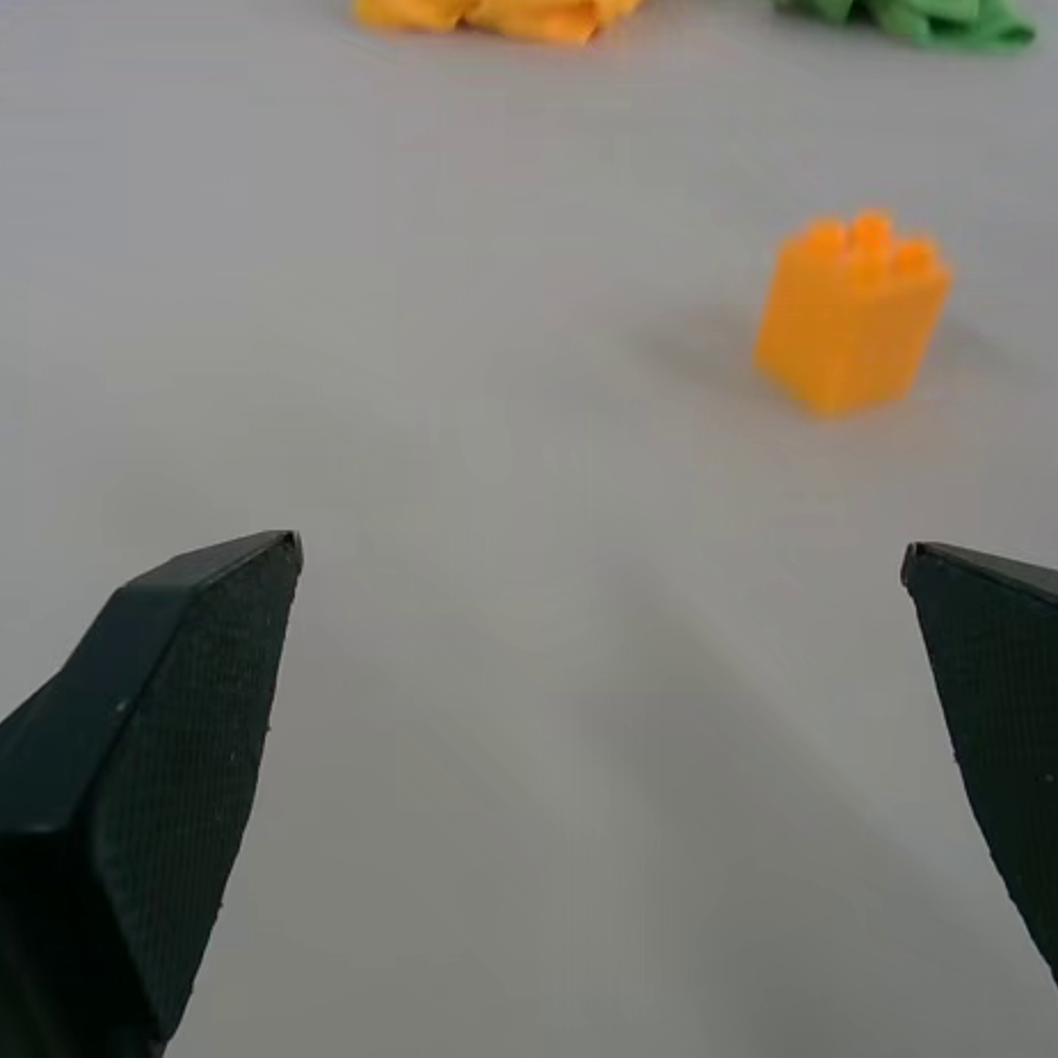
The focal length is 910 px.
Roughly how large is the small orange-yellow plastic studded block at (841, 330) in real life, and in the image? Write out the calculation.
Actual size ≈ 5.3 cm
Endpoints: (810, 411), (886, 217)
Apparent size = √((886 - 810)² + (411 - 217)²) = 208 px
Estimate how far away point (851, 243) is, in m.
0.226
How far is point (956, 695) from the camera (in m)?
0.090
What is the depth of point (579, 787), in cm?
13.6
